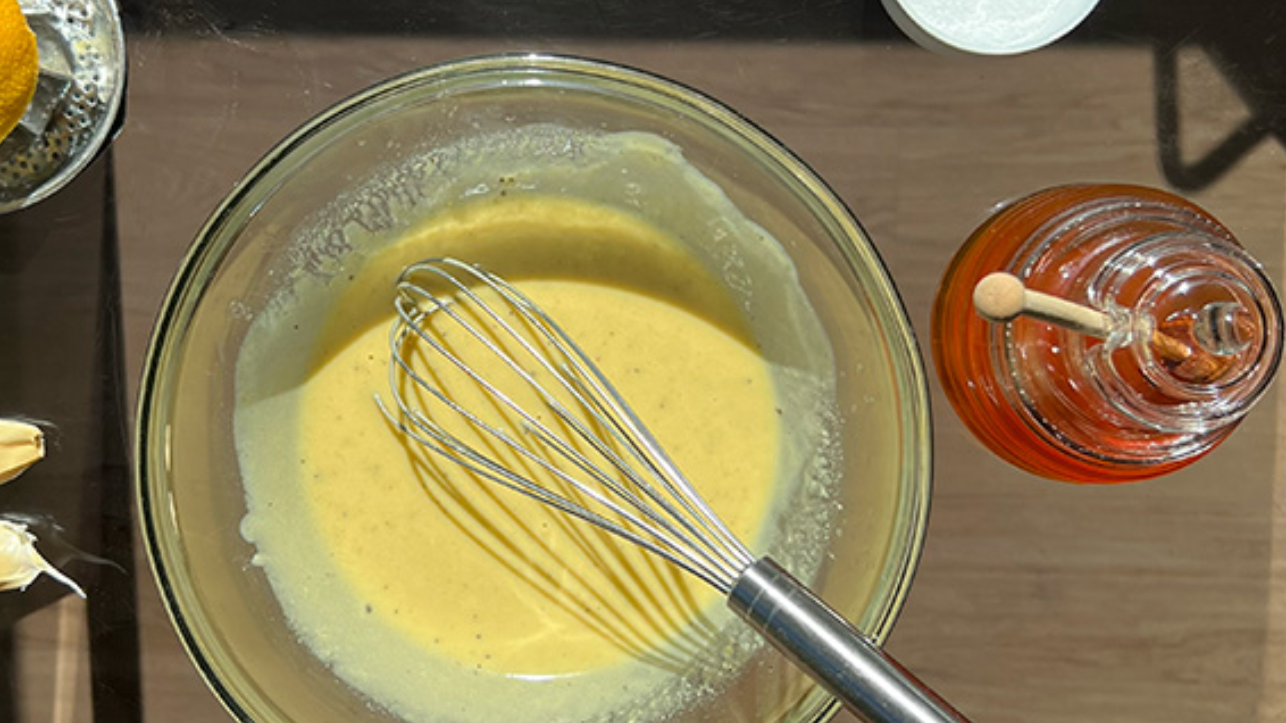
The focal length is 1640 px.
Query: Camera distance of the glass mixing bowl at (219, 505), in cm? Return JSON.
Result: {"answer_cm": 55}
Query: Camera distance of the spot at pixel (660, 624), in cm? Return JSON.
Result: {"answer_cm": 56}
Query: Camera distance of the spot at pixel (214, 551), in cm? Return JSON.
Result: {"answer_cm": 55}
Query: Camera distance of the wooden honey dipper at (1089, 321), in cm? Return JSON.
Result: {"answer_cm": 47}
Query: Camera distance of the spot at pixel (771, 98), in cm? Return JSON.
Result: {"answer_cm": 56}
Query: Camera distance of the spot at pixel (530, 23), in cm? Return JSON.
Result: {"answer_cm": 56}
